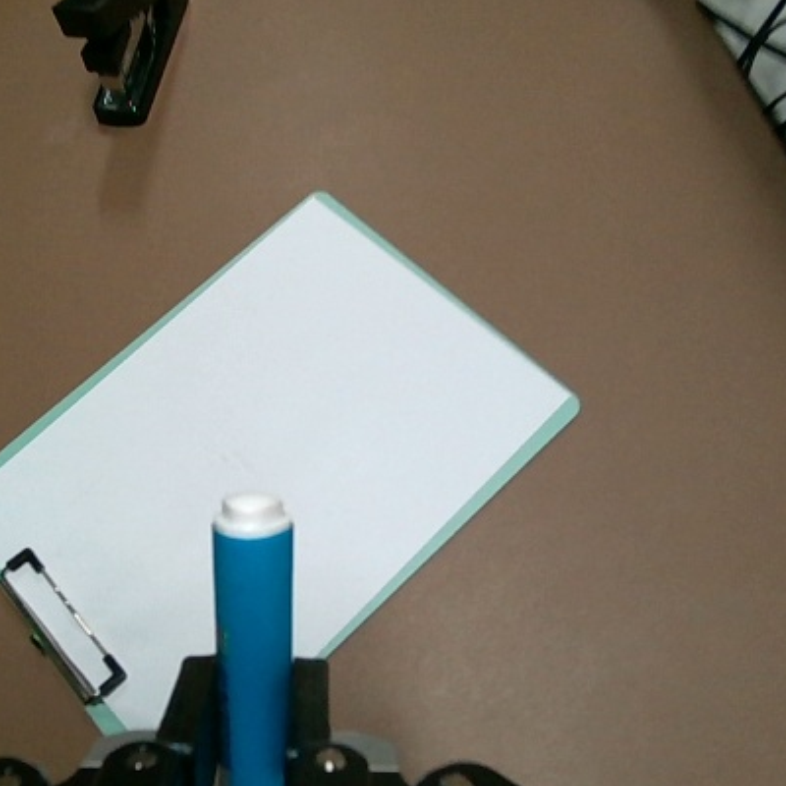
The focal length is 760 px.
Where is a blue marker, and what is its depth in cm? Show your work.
Position in the image: (252, 704)
Edges: (221, 697), (289, 697)
Size in the image = 289 - 221 = 68 px
Actual size ≈ 1.3 cm
Distance = focal length · actual size / size in the image = 760 · 1.3 / 68 = 14.5 cm
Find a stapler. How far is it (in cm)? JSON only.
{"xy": [128, 38], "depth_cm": 52.2}
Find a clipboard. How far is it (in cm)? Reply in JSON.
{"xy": [264, 460], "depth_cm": 43.5}
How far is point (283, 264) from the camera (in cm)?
48.4
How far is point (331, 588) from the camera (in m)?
0.403
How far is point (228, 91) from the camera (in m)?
0.547
